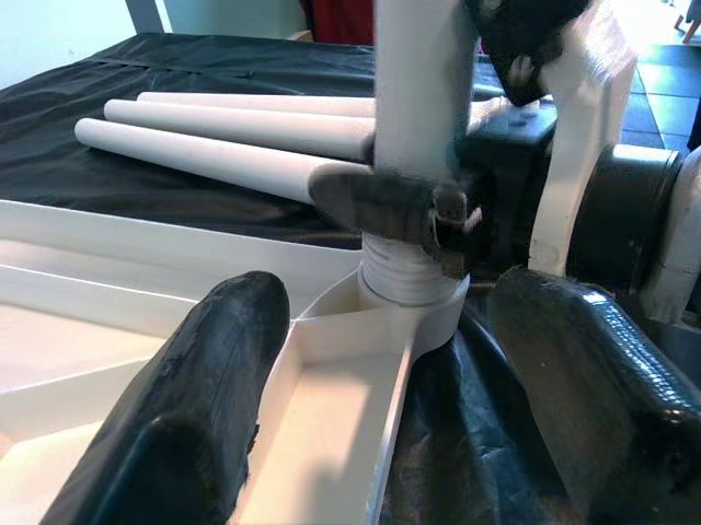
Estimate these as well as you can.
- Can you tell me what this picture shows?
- Black gripper fingers are in the foreground while another robot gripper holds an upright white tube at the corner of a white compartmented frame, with more white tubes lying behind on a black covering.
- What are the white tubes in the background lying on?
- A black plastic-like sheet
- Please determine whether the surface at x=188, y=242 is closer to the camera than the point at pixel x=409, y=318. Yes or no?
- no
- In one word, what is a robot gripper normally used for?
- Grasping
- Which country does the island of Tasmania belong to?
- Australia
